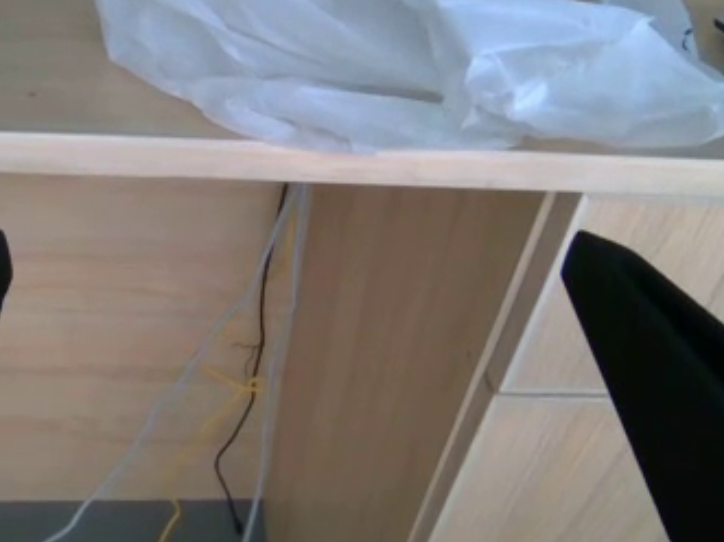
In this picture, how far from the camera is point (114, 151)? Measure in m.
0.268 metres
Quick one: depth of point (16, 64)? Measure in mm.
317 millimetres
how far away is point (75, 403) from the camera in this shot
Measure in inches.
39.1 inches
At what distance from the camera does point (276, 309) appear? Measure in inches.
37.0 inches
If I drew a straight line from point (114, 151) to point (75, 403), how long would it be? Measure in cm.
83.6 centimetres
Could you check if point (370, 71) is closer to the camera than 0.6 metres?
yes
